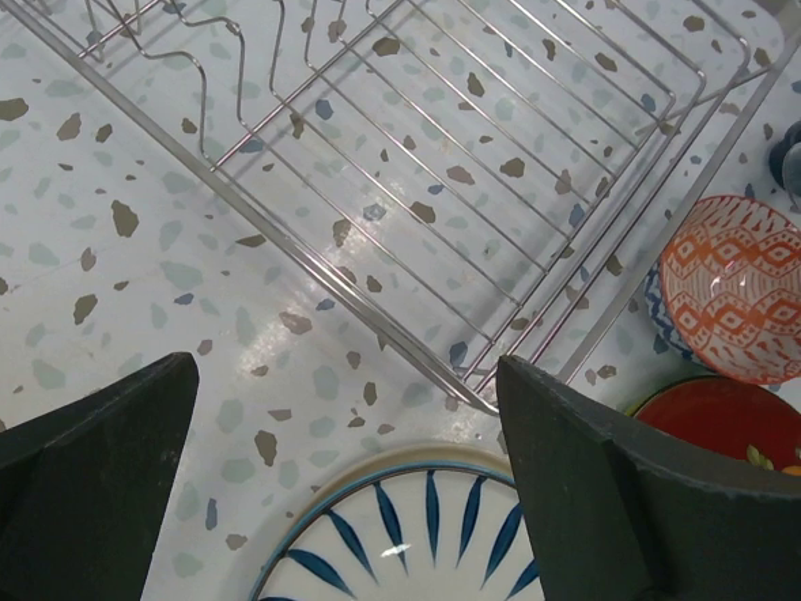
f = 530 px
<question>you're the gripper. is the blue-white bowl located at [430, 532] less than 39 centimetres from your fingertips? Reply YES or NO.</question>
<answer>YES.</answer>
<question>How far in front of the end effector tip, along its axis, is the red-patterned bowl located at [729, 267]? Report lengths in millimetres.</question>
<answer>Still 168 millimetres.</answer>
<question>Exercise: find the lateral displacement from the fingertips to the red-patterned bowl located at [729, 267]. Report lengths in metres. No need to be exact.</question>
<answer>0.26 metres to the right.</answer>
